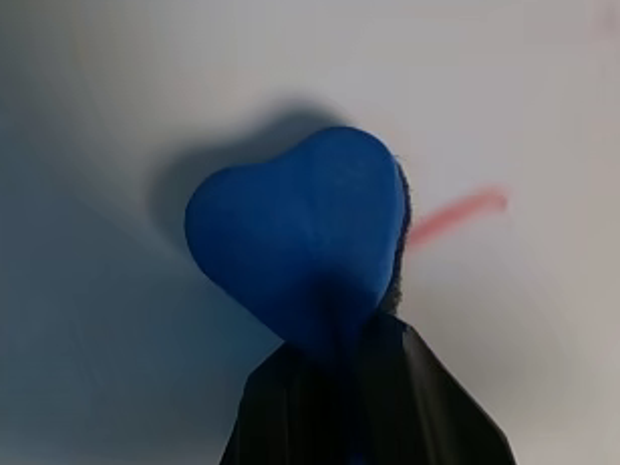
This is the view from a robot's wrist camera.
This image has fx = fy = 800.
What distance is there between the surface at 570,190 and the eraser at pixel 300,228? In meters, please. 0.054 m.
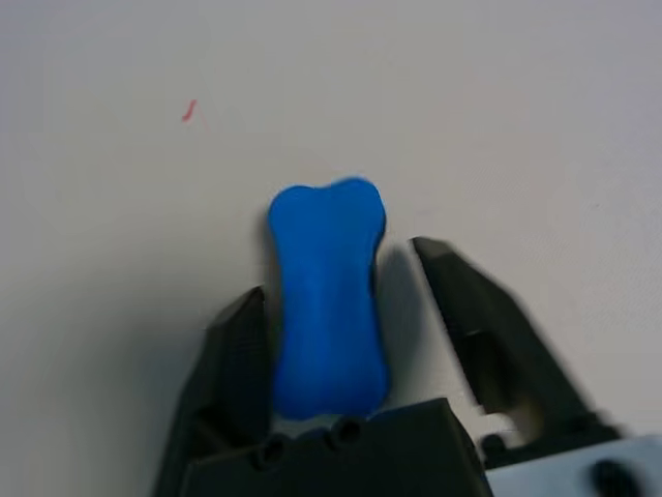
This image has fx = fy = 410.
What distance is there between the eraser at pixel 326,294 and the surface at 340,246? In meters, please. 0.016 m.
